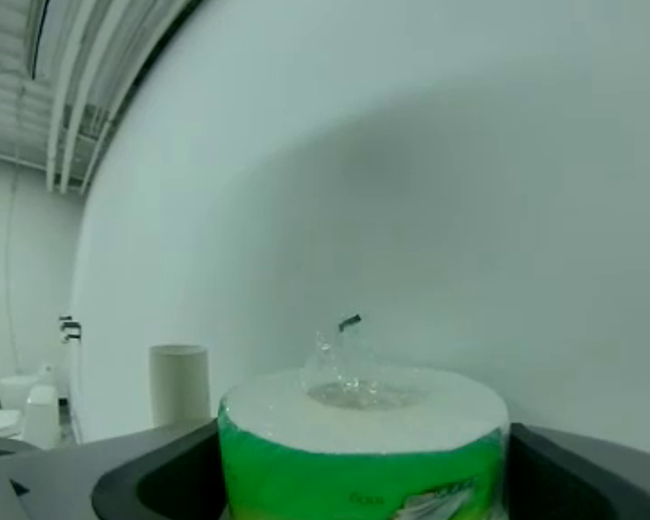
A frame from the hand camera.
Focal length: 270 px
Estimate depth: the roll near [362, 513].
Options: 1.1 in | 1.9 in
1.9 in

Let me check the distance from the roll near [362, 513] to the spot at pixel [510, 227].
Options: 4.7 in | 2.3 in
4.7 in

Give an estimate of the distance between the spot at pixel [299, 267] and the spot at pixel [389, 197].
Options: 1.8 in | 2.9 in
2.9 in

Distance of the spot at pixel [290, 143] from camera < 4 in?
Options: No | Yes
No

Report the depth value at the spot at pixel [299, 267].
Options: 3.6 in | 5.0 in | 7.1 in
7.1 in

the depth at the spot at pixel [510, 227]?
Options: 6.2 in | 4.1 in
4.1 in

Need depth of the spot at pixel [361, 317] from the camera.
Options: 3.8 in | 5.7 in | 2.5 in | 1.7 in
5.7 in

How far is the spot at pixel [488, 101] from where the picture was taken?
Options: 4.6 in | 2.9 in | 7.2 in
4.6 in

